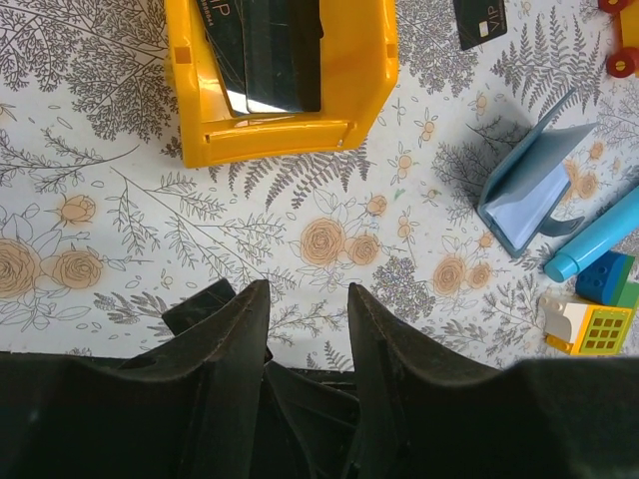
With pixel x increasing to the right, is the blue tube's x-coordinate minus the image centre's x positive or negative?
Positive
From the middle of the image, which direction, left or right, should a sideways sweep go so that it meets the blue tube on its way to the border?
Right
